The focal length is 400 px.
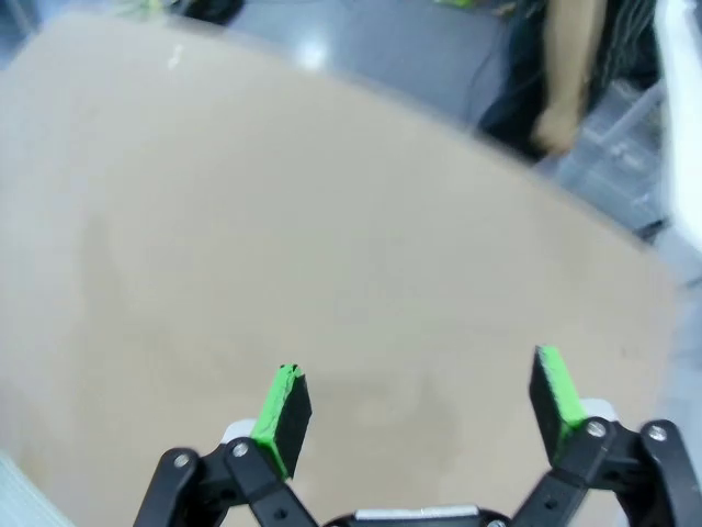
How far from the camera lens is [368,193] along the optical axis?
44.2 centimetres

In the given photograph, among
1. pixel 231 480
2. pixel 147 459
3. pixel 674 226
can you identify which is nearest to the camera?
pixel 231 480

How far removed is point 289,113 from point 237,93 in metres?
0.084

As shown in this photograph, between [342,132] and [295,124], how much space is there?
0.060 m

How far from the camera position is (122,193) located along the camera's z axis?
0.430 meters

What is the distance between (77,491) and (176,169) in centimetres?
38.2

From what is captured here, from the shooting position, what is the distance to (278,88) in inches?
19.60

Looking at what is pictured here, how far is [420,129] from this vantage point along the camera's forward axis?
484 millimetres

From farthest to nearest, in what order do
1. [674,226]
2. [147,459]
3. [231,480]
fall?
[674,226]
[147,459]
[231,480]

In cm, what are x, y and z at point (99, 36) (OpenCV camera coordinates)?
(-46.0, -44.6, 55.0)

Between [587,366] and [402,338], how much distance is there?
8.57 inches

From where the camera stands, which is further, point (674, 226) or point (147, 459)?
point (674, 226)

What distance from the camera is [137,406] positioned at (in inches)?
13.41

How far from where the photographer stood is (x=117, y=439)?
12.84 inches

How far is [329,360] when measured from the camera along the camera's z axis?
373 mm

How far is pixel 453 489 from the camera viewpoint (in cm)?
33.3

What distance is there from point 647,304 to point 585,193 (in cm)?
106.3

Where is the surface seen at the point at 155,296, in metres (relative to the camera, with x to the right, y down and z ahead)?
(-0.197, 0.022, 0.384)

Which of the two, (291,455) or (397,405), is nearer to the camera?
(291,455)

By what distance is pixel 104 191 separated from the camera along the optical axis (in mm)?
431

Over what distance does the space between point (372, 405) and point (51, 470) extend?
0.349m

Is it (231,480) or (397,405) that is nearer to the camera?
(231,480)

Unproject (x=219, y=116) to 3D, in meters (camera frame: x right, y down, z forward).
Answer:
(-0.163, -0.206, 0.476)
